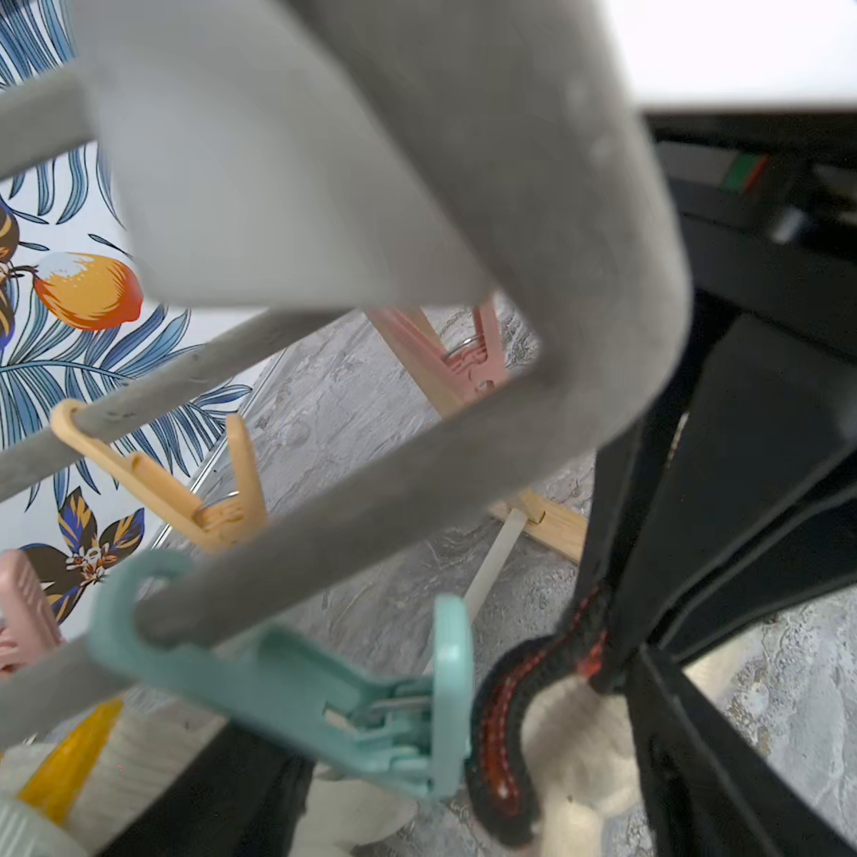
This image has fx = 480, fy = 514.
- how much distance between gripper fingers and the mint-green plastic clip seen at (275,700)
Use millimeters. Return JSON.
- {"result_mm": 40}
